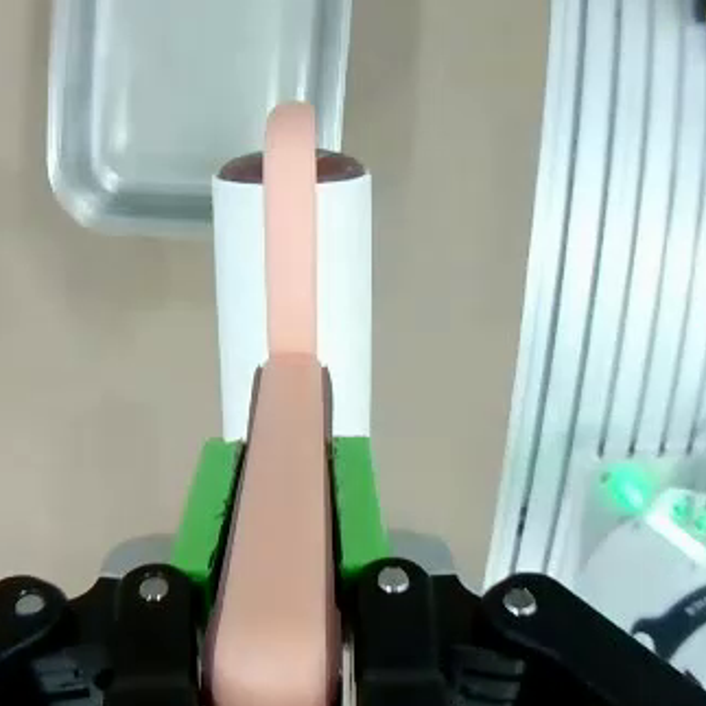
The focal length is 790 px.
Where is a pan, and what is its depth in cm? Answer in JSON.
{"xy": [199, 9], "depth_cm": 34.1}
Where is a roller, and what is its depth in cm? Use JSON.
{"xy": [296, 274], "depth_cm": 17.6}
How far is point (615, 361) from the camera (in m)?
0.586
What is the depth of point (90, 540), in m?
0.430
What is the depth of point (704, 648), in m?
0.451
